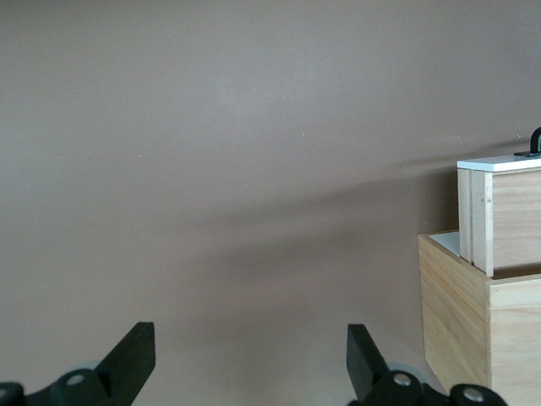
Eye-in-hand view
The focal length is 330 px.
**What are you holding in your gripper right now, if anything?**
Nothing

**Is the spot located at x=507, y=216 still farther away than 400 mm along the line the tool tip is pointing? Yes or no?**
no

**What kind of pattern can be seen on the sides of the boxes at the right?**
Wood grain

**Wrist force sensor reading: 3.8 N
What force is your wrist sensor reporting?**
3.8 N

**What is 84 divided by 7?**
12

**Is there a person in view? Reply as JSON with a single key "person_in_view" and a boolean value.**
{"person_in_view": false}

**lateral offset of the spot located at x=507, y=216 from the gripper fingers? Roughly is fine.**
312 mm right.

